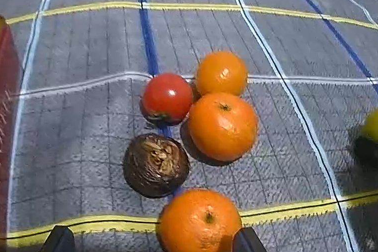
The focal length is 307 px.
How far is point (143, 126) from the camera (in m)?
0.190
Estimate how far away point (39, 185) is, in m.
0.166
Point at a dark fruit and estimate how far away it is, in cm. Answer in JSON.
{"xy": [156, 165], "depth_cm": 15.5}
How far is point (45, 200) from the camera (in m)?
0.161
